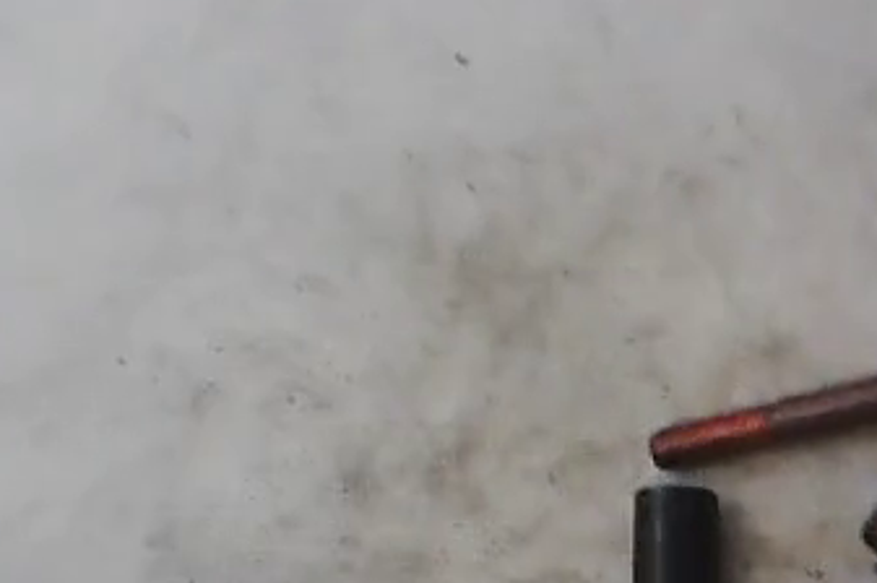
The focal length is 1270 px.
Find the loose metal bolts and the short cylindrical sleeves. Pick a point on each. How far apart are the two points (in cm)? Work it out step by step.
Loose metal bolts: pixel (834, 407), depth ≈ 25.5 cm
Short cylindrical sleeves: pixel (675, 568), depth ≈ 25.5 cm
Gap across the image ≈ 4.5 cm
Depth gap = 25.5 − 25.5 = 0.0 cm
Distance = √(gap across the image² + depth gap²) = √(4.5² + 0.0²) = 4.5 cm
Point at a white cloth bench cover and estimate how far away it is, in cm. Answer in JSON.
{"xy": [160, 287], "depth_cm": 34.8}
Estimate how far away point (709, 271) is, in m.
0.284
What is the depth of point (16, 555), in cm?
34.6
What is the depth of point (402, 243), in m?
0.319
